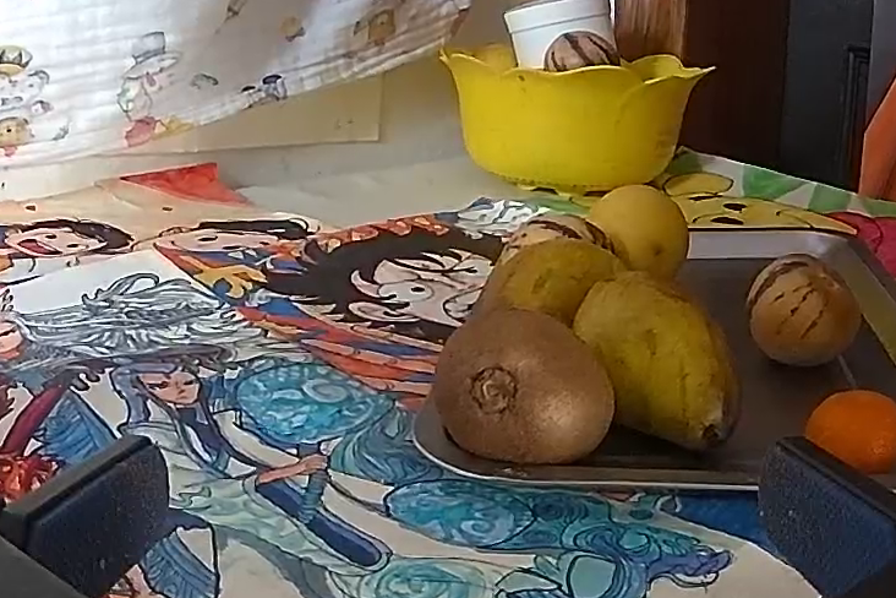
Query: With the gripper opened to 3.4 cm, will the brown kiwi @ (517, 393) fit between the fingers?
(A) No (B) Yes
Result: A
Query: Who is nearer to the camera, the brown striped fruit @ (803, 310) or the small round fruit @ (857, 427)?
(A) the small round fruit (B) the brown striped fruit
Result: A
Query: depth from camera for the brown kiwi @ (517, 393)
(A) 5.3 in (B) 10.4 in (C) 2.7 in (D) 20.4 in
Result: B
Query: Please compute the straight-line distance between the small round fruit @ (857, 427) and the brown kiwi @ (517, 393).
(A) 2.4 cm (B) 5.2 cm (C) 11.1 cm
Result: C
